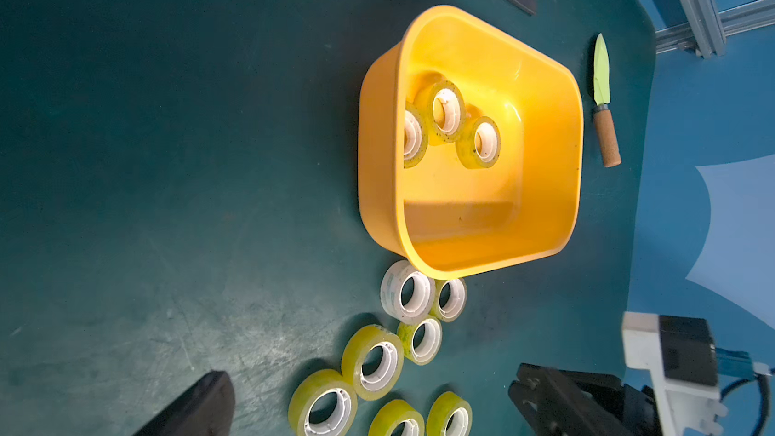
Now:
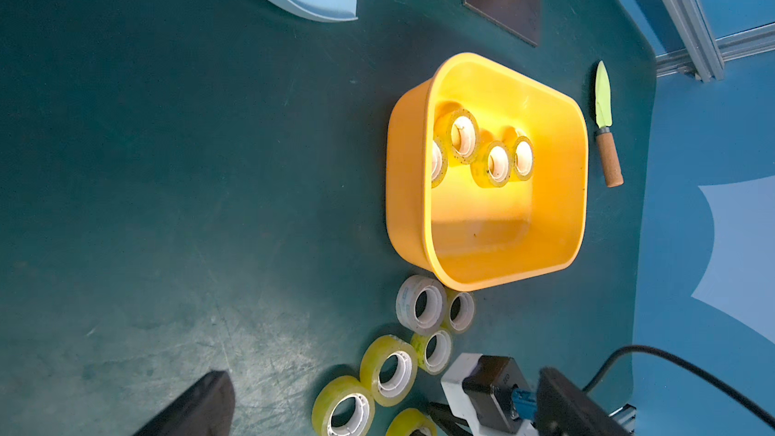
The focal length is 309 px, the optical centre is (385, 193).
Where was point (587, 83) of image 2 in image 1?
[585, 57]
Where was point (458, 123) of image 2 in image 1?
[441, 97]
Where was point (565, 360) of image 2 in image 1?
[559, 344]
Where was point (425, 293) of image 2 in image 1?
[412, 280]
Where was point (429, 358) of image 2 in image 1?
[417, 348]
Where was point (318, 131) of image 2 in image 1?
[288, 101]
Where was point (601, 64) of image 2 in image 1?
[600, 37]
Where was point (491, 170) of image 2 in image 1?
[478, 149]
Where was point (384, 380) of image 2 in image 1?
[367, 373]
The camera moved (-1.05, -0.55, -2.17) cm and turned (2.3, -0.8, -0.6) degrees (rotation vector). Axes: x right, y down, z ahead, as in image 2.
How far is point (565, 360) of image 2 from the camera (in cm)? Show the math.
Match in image 1: (559, 344)
Lens distortion: small, but non-square pixels can throw off triangulation
Depth: about 46.2 cm
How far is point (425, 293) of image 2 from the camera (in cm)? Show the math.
Match in image 1: (412, 280)
Lens distortion: small
Without the rotation = (412, 280) rotated by (-2.3, 0.8, 0.6) degrees = (416, 294)
Shift in x = 416 - 425 = -9 px, too small to triangulate
Depth: about 28.7 cm
